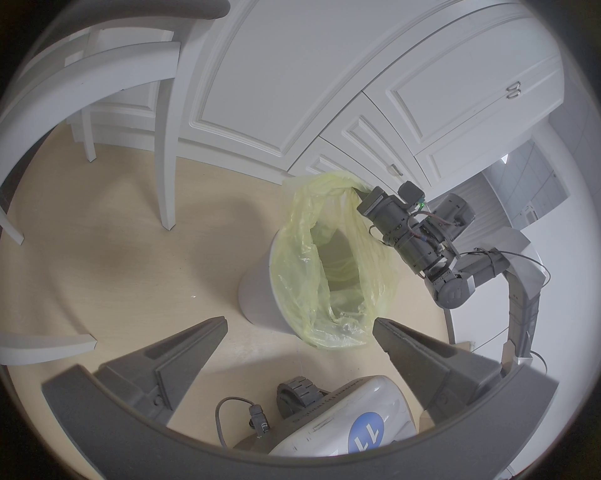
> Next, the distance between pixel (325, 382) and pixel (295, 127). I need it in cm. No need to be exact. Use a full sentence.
Pixel (325, 382) and pixel (295, 127) sit about 79 cm from each other.
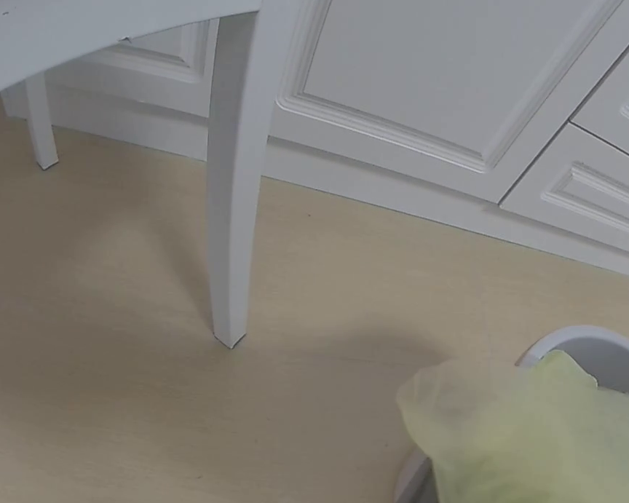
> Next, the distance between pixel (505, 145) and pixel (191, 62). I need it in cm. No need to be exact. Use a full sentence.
Pixel (505, 145) and pixel (191, 62) sit about 41 cm from each other.
